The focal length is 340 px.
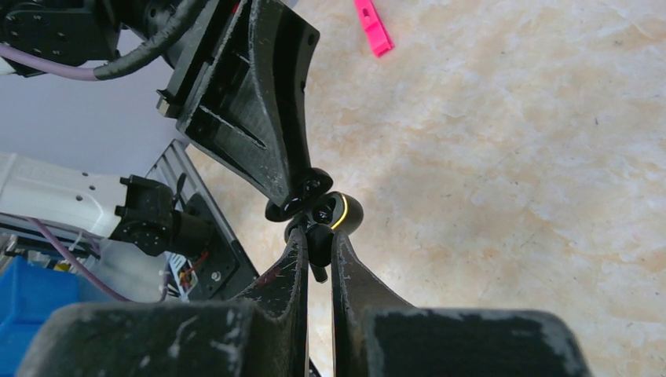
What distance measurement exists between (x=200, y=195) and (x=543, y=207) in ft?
1.71

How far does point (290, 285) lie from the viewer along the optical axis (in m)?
0.09

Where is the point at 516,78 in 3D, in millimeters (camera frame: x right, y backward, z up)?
(195, -359, 119)

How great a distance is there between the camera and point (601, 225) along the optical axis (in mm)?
272

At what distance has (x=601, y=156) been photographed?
289mm

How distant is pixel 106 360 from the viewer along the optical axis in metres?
0.03

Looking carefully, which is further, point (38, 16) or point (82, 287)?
point (82, 287)

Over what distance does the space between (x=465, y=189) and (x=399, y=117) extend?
0.439 ft

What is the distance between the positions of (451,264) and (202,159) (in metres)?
0.51

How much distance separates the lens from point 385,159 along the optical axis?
1.362 ft

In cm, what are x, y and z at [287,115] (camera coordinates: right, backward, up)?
(-3.1, -22.9, 5.1)

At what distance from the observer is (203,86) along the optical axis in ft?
0.67

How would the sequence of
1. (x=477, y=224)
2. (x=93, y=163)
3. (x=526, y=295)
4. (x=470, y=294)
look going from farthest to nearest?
(x=93, y=163) → (x=477, y=224) → (x=470, y=294) → (x=526, y=295)

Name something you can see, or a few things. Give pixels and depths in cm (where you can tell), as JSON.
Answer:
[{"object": "case", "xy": [343, 210], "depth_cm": 20.3}, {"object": "small black earbud", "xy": [320, 250]}]

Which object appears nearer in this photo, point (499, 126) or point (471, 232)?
point (471, 232)

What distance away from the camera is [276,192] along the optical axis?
0.679 ft

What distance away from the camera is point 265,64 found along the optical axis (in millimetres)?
200

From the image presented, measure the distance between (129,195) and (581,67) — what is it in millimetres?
533
